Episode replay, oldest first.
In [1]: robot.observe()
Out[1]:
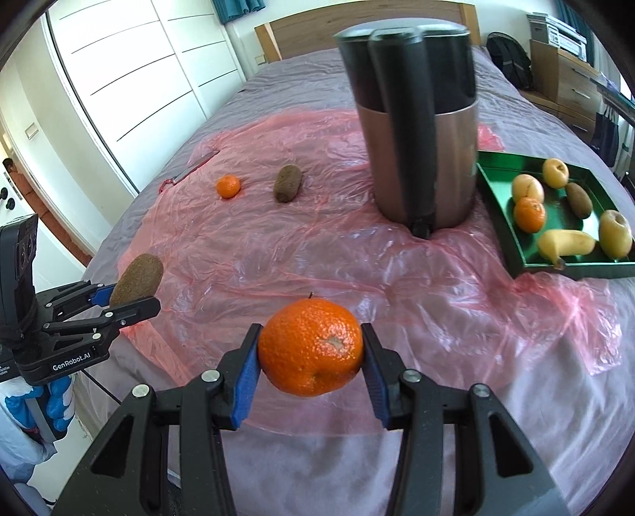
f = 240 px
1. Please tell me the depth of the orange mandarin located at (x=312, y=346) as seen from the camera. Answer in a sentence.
The picture puts the orange mandarin located at (x=312, y=346) at a depth of 90 mm.
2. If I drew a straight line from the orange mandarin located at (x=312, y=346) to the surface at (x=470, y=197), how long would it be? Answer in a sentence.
The surface at (x=470, y=197) lies at a distance from the orange mandarin located at (x=312, y=346) of about 263 mm.
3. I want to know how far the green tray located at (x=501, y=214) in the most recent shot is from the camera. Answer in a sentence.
From the lens, the green tray located at (x=501, y=214) in the most recent shot is about 206 mm away.
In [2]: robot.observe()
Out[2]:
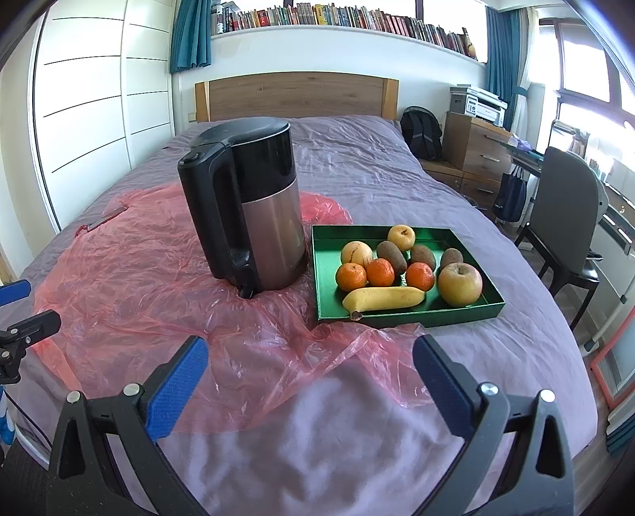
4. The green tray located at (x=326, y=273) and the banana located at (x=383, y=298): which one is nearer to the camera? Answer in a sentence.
Looking at the green tray located at (x=326, y=273) and the banana located at (x=383, y=298), what sits nearer the lens is the banana.
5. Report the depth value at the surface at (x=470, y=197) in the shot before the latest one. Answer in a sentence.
The picture puts the surface at (x=470, y=197) in the shot before the latest one at a depth of 236 mm.
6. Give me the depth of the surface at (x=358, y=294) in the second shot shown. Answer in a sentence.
The surface at (x=358, y=294) in the second shot shown is at a depth of 290 mm.
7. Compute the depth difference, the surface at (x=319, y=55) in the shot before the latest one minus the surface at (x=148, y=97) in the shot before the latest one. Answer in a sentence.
Seen from the camera, the surface at (x=319, y=55) in the shot before the latest one lies further off than the surface at (x=148, y=97) in the shot before the latest one by about 232 mm.
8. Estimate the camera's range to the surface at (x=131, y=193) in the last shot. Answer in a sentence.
The distance between the lens and the surface at (x=131, y=193) in the last shot is 674 mm.
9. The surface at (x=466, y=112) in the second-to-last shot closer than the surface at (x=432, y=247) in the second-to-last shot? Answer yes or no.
Yes.
